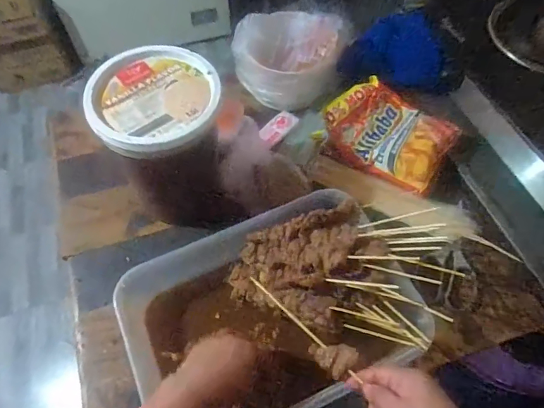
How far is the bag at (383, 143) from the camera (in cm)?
74.4
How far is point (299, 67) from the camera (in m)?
0.731
